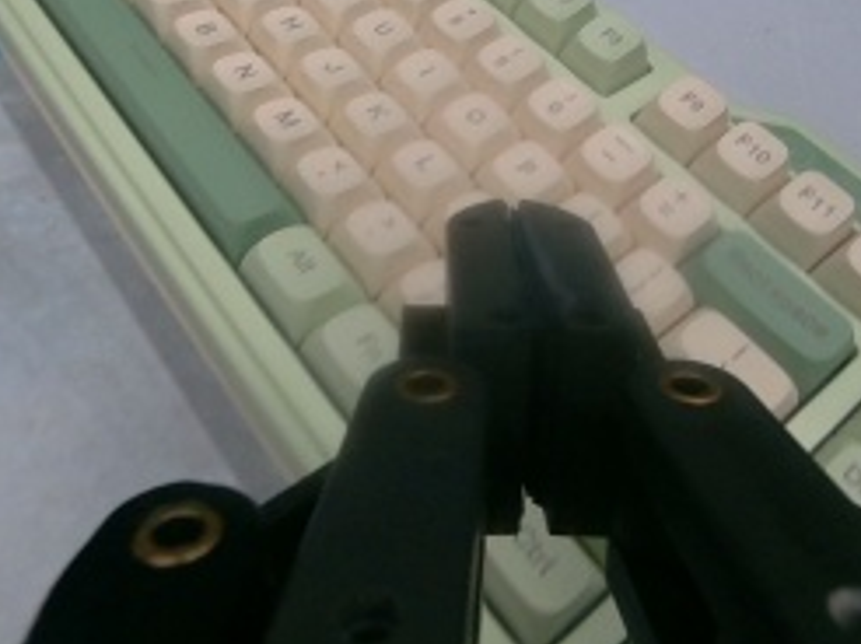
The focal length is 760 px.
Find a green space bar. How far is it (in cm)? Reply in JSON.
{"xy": [243, 208], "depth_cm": 16.1}
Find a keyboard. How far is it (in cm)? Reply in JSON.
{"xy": [320, 64], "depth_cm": 18.8}
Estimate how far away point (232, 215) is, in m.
0.160
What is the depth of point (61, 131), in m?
0.190
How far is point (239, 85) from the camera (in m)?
0.181
